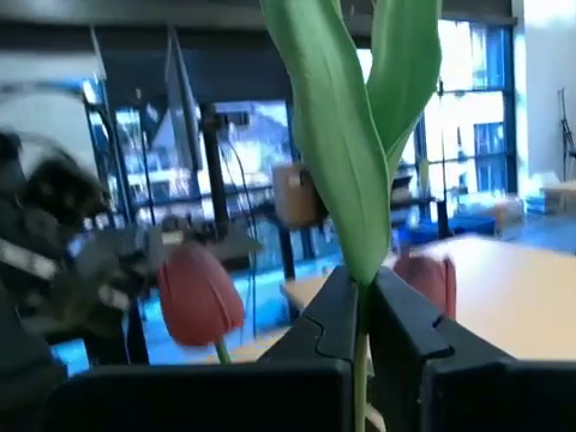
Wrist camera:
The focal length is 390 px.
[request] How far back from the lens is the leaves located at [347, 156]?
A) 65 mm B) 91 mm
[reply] B
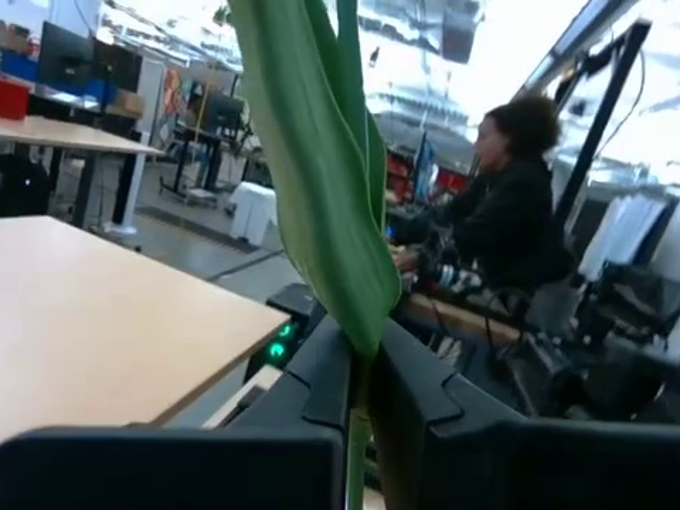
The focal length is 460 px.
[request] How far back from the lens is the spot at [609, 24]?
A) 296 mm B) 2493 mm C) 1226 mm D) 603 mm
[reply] B
